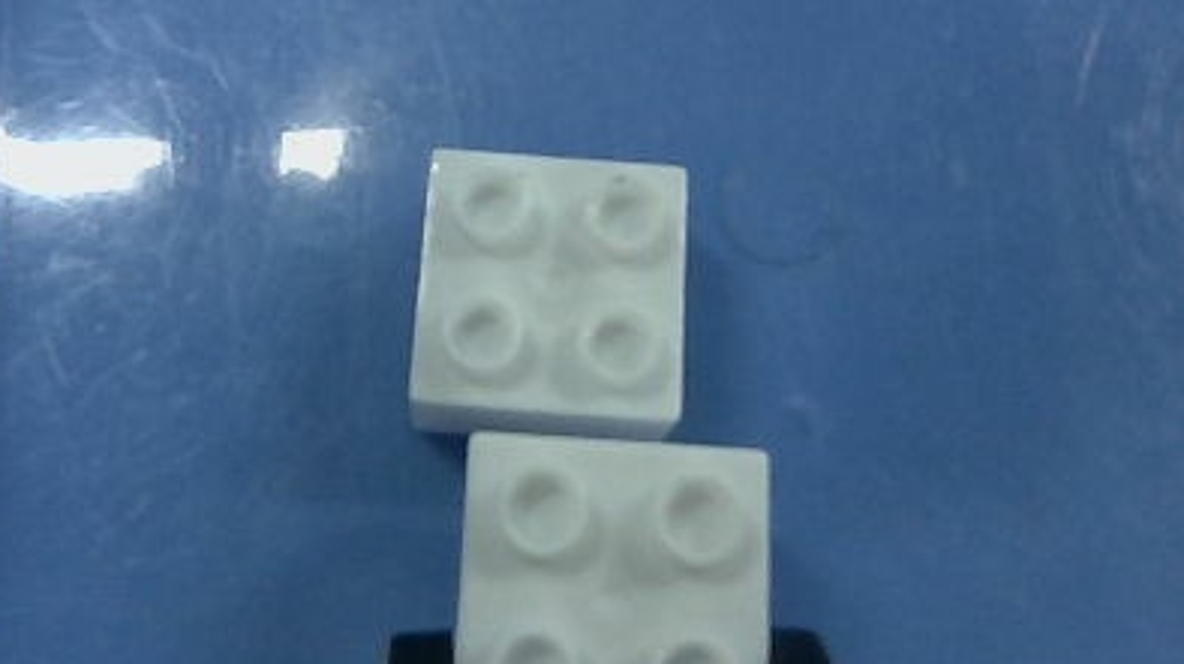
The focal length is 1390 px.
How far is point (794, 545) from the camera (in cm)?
17.6
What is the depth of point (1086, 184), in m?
0.193
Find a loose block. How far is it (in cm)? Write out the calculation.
Position in the image: (551, 295)
Opposite edges: (419, 289), (683, 299)
Apparent span = sqrt((683 - 419)**2 + (299 - 289)**2) = 264 px
Real span ~ 3.2 cm
Distance from the camera = focal length * real span / apparent span = 1390 * 3.2 / 264 = 16.8 cm
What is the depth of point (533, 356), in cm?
16.3
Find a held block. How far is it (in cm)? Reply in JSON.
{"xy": [614, 605], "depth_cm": 14.3}
